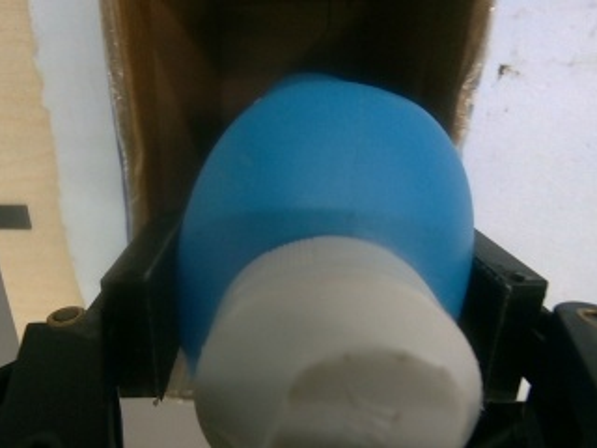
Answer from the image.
The distance from the camera to the white cap @ 333,355 is 51mm.
Comparing the spot at pixel 282,189 with the spot at pixel 189,23, the nearer to the camera is the spot at pixel 282,189.
In camera coordinates, the blue bottle @ 327,196 has a depth of 75mm.
From the viewpoint of this photo, the spot at pixel 314,150 is 77mm away.
Measured from the camera, the farther of the spot at pixel 161,98 and the spot at pixel 135,333 is the spot at pixel 161,98.
